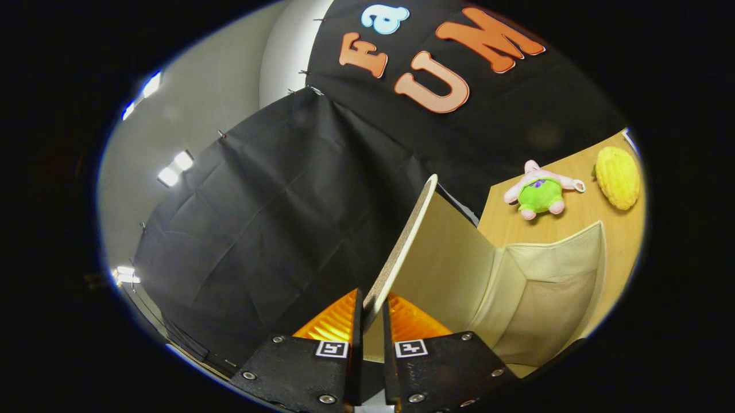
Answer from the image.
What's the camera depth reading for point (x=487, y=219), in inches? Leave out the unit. 23.6
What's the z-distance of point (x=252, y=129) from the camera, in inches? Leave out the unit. 34.0
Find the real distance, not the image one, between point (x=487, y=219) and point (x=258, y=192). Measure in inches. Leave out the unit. 38.9
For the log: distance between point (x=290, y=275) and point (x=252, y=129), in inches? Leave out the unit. 38.7
